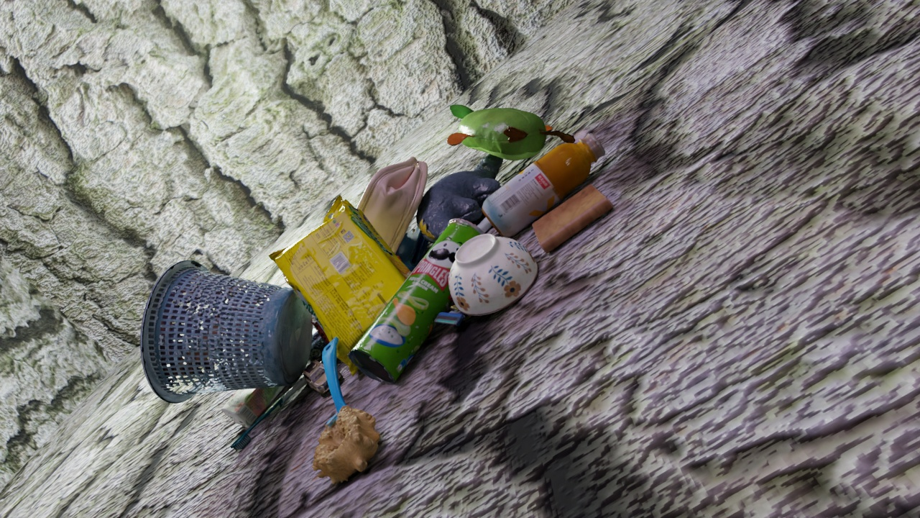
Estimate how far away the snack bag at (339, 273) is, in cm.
96.5
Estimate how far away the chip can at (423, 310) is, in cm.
86.5
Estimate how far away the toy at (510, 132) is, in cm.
118.1
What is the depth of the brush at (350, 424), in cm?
78.7
